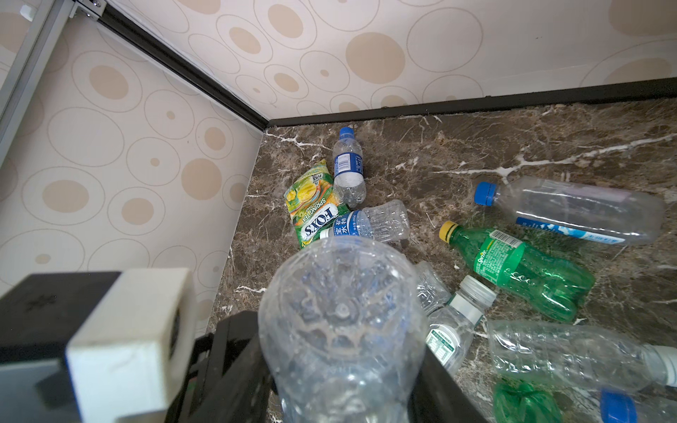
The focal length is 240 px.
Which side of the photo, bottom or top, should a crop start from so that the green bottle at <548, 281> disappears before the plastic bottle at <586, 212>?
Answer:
bottom
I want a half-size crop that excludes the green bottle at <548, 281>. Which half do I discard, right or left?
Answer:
right
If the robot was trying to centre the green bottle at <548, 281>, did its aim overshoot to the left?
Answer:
yes
